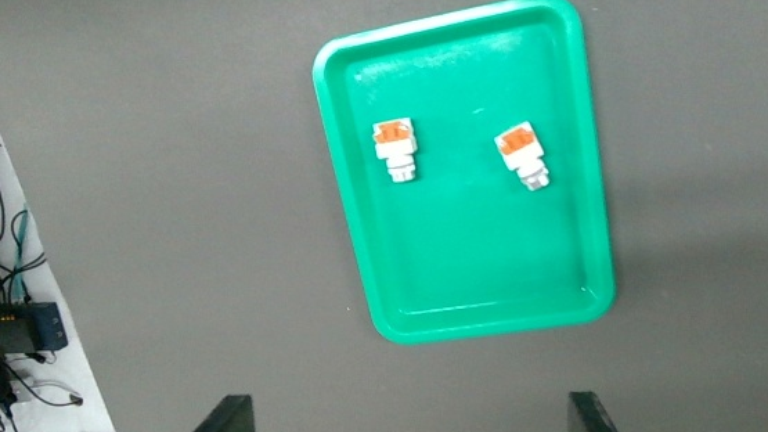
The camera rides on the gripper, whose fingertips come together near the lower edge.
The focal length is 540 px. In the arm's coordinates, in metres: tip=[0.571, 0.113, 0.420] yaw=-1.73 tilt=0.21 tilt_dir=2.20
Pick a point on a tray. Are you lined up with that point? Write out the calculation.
Tray: pixel (468, 254)
Spot straight below the gripper: (494, 192)
Gap right in the image: about -0.029 m
Gap up in the image: about -0.068 m
Image right, in the arm's axes = (cos(yaw), sin(yaw)) = (cos(-1.73), sin(-1.73)) = (-0.159, -0.987)
Image up, in the arm's axes = (-sin(yaw), cos(yaw)) = (0.987, -0.159)
Move = gap right * image right + gap up * image up = -0.029 * (-0.159, -0.987) + (-0.068) * (0.987, -0.159) = (-0.063, 0.039) m
New position = tip + move = (0.571, 0.113) + (-0.063, 0.039) = (0.508, 0.152) m
Length of the move = sqrt((-0.063)^2 + 0.039^2) = 0.074 m
Lined up (within 0.02 m)? 0.074 >= 0.02, so no
